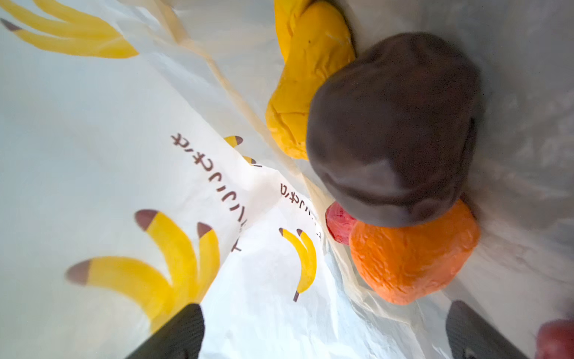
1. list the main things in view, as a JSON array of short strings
["dark brown round object", "orange rounded object", "yellow lumpy object", "small reddish object behind the orange one", "red object at the right edge", "white printed plastic bag", "dark gripper fingers"]
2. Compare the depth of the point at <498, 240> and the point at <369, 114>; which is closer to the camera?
the point at <369, 114>
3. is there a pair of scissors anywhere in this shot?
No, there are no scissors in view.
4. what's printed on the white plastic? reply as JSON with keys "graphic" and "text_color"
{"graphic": "yellow bananas with brown tips", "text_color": "dark brown"}
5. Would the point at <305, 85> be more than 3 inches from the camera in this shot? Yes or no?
yes
